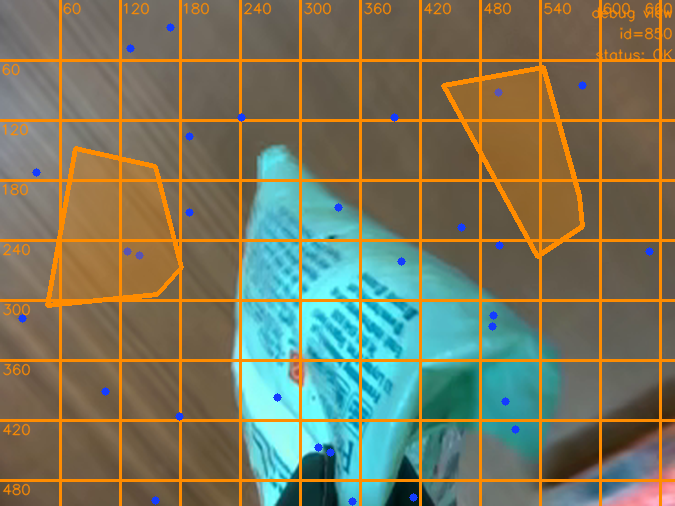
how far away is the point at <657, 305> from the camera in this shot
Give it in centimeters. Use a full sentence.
From the viewpoint of this photo, the point at <657, 305> is 22.1 centimeters away.
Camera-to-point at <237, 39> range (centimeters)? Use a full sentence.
The distance from the camera to the point at <237, 39> is 21.8 centimeters.
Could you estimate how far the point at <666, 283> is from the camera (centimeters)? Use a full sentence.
From the viewpoint of this photo, the point at <666, 283> is 21.8 centimeters away.
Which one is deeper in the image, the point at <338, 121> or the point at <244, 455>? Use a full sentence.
Between the point at <244, 455> and the point at <338, 121>, the object deeper in the scene is the point at <244, 455>.
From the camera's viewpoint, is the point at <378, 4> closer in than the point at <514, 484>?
yes
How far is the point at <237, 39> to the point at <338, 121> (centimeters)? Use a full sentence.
A string stretched from the point at <237, 39> to the point at <338, 121> would measure 4.7 centimeters.
